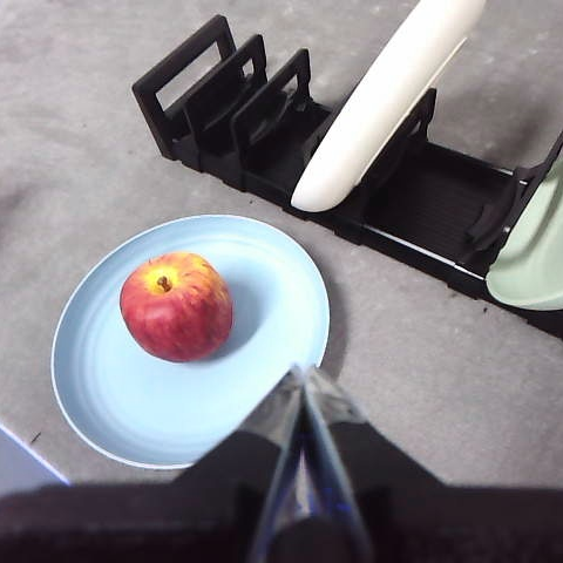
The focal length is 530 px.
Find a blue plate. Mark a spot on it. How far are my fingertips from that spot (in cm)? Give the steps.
Where the fingertips would meet: at (303, 382), depth ≈ 13.4 cm
Blue plate: at (155, 413), depth ≈ 35.7 cm
Ahead = object depth - fingertip depth = 35.7 - 13.4 = 22.3 cm
Right of the fingertips ≈ -10.0 cm
Down from the fingertips ≈ 6.4 cm
Total distance = √(ahead² + right² + down²) = √(22.3² + (-10.0)² + 6.4²) = 25.3 cm
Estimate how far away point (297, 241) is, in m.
0.438
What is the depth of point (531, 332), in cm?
37.0
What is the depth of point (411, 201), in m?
0.441
